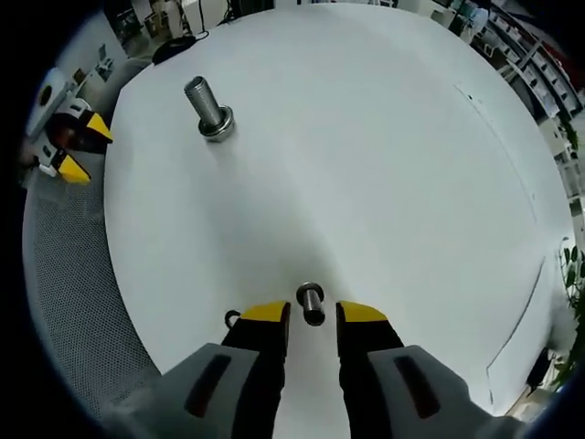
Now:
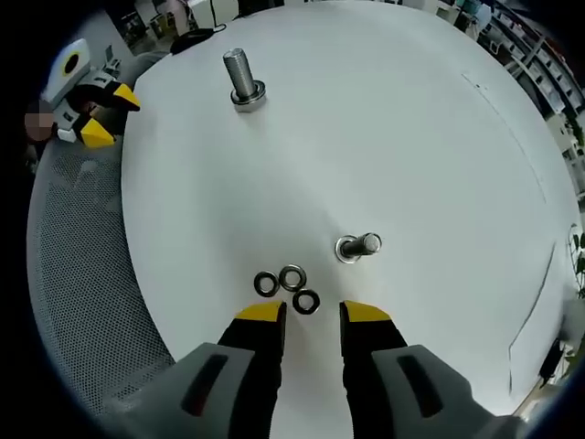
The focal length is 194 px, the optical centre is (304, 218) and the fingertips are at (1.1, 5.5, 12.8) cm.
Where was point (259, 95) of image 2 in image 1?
[226, 124]
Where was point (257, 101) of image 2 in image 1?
[225, 130]
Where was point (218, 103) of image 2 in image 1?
[189, 129]
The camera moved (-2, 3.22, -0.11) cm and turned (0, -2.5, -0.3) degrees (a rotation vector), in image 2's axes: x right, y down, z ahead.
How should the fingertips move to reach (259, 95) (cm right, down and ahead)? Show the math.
Match in image 1: (226, 124)
Lens distortion: too large to triangulate
Estimated depth ≈ 15.5 cm
Right of the camera ≈ -4.3 cm
Down from the camera ≈ -11.8 cm
Offset = (right, down, depth) - fingertips = (-4.3, -11.8, 15.5) - (1.1, 5.5, 12.8) = (-5.4, -17.3, 2.7) cm
Between the fingers? no
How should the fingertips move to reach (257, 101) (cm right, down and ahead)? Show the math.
Match in image 1: (225, 130)
Lens distortion: too large to triangulate
Estimated depth ≈ 15.8 cm
Right of the camera ≈ -4.5 cm
Down from the camera ≈ -11.4 cm
Offset = (right, down, depth) - fingertips = (-4.5, -11.4, 15.8) - (1.1, 5.5, 12.8) = (-5.6, -16.9, 3.0) cm
Between the fingers? no
